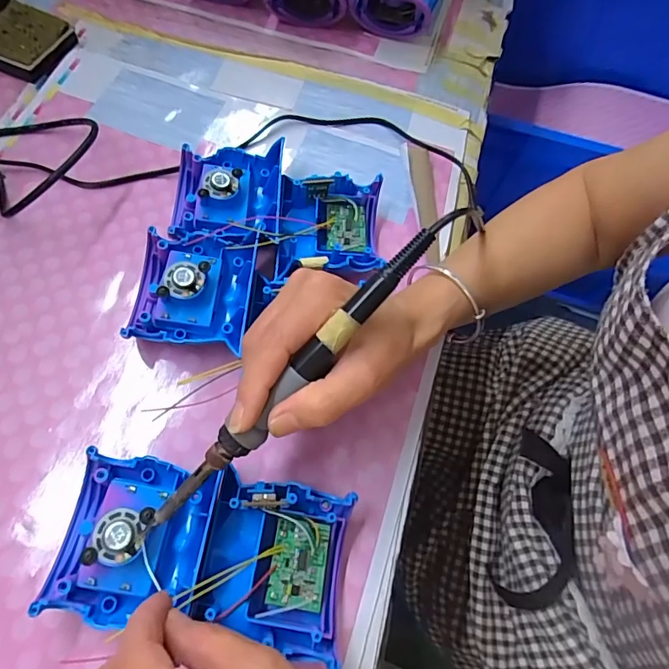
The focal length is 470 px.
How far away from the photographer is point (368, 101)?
17.04 inches

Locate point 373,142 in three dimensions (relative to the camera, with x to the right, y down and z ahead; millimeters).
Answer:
(34, -176, 419)

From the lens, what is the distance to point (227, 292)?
0.341 meters

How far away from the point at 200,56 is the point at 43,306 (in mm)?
287

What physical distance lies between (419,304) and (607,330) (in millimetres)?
98

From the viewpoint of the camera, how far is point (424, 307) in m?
0.290

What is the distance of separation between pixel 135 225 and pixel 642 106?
1.066 meters

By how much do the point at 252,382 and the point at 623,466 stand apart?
0.182 m

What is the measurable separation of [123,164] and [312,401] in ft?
0.955

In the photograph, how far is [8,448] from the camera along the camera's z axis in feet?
0.983

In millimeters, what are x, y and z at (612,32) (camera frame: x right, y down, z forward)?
(524, -576, 887)

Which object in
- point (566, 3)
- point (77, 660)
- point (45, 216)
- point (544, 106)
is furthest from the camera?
point (544, 106)

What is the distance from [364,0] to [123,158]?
28.2 centimetres

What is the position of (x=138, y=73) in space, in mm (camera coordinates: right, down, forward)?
(-188, -251, 422)

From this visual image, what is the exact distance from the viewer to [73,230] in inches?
14.08

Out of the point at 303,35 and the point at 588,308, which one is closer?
the point at 303,35

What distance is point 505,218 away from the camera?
0.351m

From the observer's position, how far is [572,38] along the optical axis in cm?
89.0

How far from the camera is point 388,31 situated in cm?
47.3

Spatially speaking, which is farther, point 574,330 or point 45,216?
point 574,330

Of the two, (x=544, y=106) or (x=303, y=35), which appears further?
(x=544, y=106)

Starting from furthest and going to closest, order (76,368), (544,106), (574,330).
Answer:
(544,106) > (574,330) > (76,368)

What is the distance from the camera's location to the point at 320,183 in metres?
0.353
